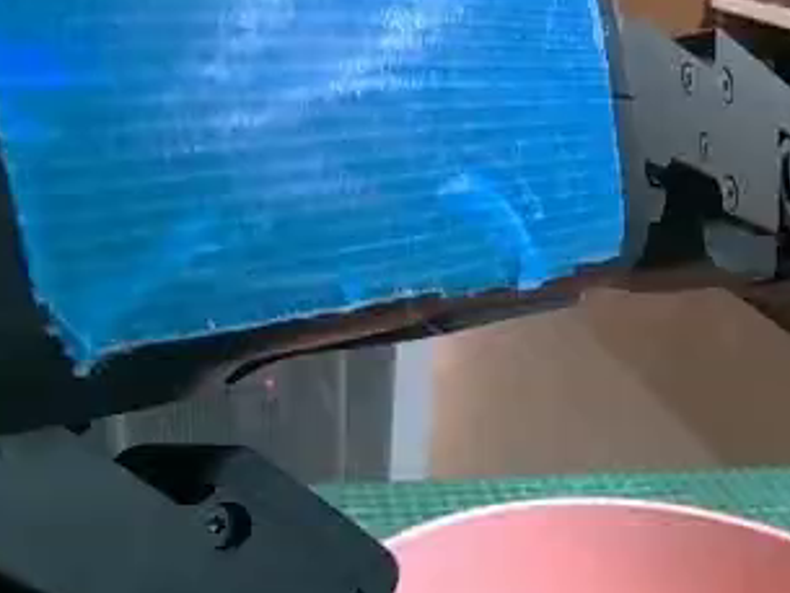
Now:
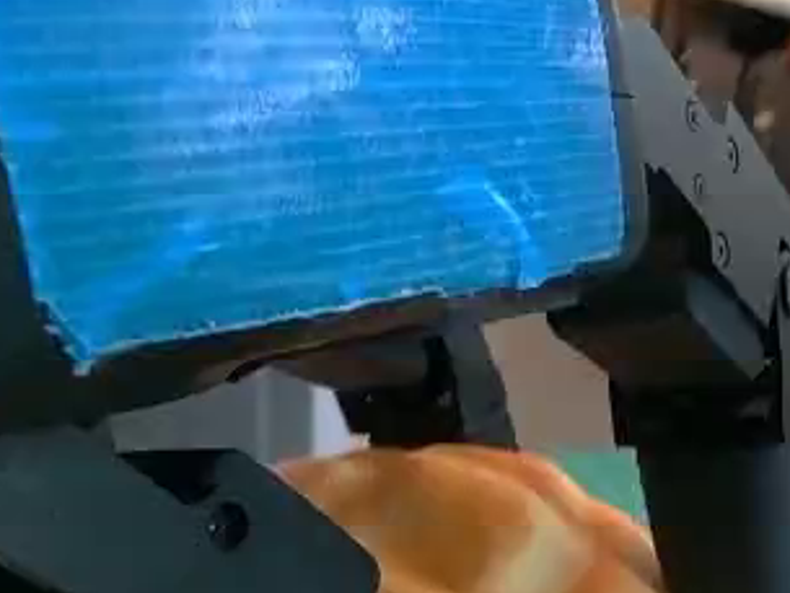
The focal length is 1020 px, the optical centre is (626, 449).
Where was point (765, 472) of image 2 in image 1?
moved
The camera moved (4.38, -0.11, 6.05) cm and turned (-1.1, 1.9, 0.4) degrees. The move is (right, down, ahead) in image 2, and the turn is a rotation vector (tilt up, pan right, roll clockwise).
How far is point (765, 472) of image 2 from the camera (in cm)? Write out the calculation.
Same point in image 1: it moved, so can't triangulate
Estimated depth ≈ 12.9 cm
